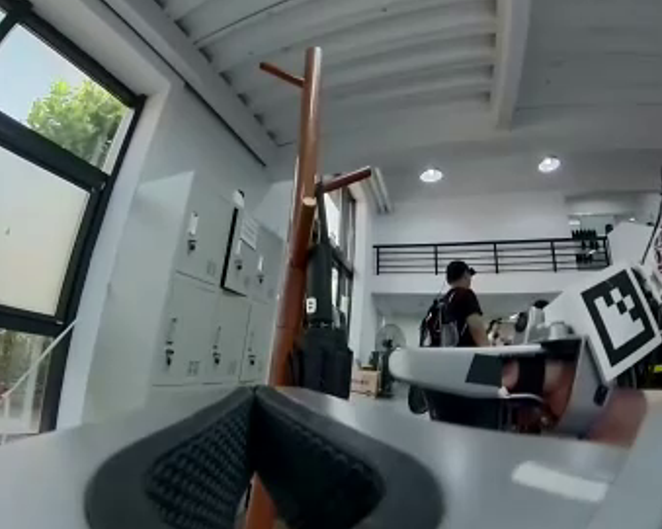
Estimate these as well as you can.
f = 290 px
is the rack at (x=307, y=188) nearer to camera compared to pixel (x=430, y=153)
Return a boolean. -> true
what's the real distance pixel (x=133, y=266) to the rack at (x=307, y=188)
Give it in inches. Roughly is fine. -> 42 inches
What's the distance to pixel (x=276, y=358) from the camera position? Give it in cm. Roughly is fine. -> 35 centimeters
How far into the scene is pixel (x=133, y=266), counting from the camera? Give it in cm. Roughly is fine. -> 109 centimeters
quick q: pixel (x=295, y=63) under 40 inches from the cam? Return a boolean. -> false
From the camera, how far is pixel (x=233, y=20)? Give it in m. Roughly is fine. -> 1.37 meters
